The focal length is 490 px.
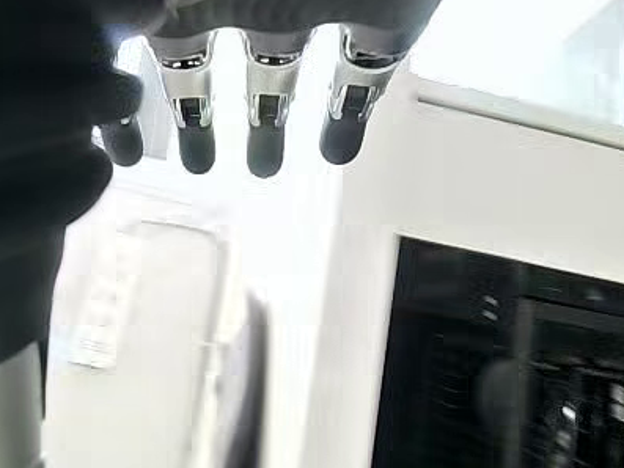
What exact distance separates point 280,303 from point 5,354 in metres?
0.26

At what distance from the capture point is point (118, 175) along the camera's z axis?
0.74m

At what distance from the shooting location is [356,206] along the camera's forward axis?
27.4 cm

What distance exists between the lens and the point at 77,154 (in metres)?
0.06

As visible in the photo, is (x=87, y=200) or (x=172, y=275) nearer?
(x=87, y=200)

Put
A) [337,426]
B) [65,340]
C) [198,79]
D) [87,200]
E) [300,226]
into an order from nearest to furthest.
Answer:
[87,200], [198,79], [337,426], [300,226], [65,340]

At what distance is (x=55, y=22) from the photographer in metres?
0.05

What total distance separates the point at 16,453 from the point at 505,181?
1.111 ft

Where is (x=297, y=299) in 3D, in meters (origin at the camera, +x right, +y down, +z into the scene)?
(-0.009, 0.039, 0.295)

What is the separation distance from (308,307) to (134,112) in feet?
0.70

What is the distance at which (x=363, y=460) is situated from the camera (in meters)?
0.27

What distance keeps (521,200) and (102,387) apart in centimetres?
62.7

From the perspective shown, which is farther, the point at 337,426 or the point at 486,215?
the point at 486,215

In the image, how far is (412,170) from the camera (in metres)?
0.33

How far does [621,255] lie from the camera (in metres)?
0.38

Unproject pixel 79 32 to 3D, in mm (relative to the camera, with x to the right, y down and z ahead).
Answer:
(-26, -23, 51)

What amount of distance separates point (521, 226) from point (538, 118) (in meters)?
0.08

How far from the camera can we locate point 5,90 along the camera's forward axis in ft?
0.15

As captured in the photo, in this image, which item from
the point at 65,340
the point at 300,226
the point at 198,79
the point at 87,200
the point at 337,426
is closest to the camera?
the point at 87,200

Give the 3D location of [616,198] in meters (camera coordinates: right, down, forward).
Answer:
(0.204, -0.024, 0.380)

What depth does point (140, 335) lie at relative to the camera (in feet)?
2.40

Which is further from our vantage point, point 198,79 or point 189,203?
point 189,203

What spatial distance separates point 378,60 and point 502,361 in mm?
263
